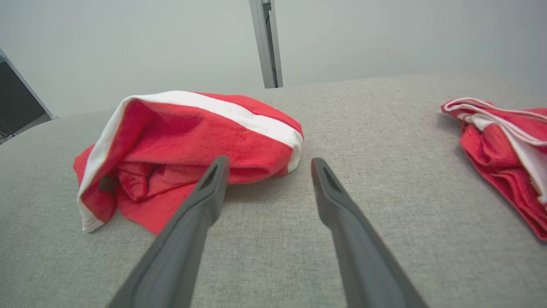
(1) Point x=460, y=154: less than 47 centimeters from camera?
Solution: yes
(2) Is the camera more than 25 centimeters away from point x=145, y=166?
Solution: no
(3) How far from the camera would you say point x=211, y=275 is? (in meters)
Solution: It's 0.144 meters away.
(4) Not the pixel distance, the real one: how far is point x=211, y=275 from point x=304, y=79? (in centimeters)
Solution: Around 64.7 centimeters.
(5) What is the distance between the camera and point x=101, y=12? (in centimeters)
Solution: 61.5 centimeters.
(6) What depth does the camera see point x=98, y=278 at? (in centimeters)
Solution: About 15.4 centimeters from the camera.
